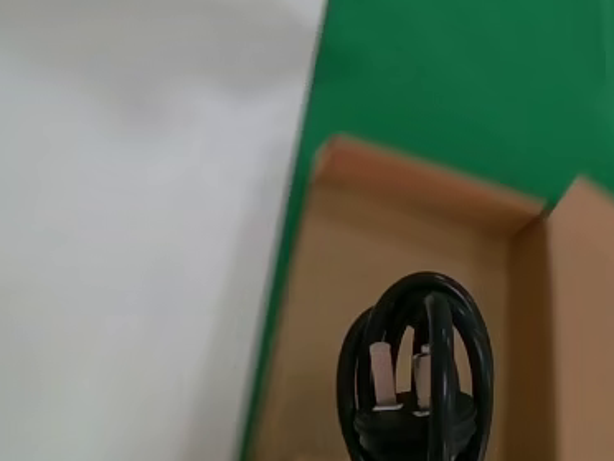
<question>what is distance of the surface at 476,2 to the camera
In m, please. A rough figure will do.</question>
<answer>0.64</answer>
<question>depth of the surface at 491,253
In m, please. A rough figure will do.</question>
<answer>0.51</answer>
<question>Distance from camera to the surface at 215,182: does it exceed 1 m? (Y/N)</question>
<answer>N</answer>
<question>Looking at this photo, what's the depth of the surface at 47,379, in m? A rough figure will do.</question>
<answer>0.37</answer>
